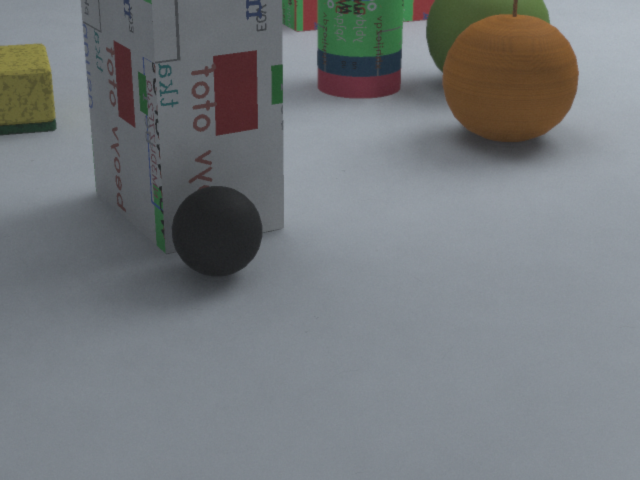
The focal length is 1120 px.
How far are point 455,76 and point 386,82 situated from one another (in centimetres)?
11.5

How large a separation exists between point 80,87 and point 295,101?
0.501 ft

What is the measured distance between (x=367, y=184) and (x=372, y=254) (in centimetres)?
9.2

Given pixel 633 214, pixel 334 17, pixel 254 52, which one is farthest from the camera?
pixel 334 17

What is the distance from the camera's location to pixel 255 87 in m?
0.510

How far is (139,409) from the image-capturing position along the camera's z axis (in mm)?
395

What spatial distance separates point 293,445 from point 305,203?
220 mm

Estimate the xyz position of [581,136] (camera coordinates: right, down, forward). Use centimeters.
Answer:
(15.9, -6.3, 68.1)

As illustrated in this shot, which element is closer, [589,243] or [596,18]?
[589,243]

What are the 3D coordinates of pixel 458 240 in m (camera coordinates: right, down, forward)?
(0.066, 0.000, 0.534)

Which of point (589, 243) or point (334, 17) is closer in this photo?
point (589, 243)

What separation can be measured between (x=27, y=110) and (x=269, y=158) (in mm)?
216

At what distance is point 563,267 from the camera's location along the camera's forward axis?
1.661ft

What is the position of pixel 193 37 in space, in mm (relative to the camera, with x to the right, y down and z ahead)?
(-55, -88, 486)

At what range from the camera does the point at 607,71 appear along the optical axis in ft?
2.693

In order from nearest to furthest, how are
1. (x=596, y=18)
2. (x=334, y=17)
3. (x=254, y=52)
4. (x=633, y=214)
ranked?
1. (x=254, y=52)
2. (x=633, y=214)
3. (x=334, y=17)
4. (x=596, y=18)

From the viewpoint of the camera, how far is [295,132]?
68.5 centimetres

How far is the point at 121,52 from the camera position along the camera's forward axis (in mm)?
514

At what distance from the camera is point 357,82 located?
2.456 feet

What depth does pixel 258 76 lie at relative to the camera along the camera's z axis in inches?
20.03

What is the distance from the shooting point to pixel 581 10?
1016 mm

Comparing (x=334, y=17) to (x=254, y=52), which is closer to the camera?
(x=254, y=52)

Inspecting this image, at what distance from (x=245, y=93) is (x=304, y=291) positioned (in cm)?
9.6
